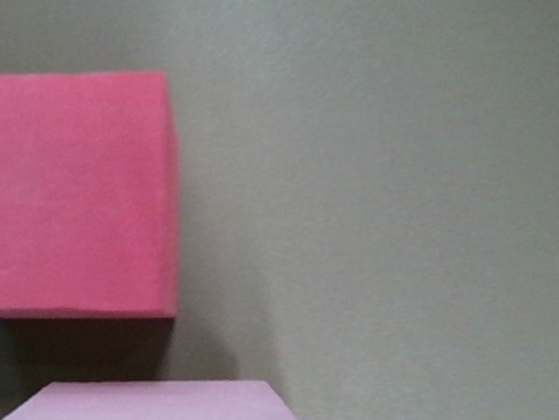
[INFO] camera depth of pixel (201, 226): 20.6 cm.
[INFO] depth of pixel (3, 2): 21.4 cm.
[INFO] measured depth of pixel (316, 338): 20.3 cm.
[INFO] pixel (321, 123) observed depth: 21.8 cm.
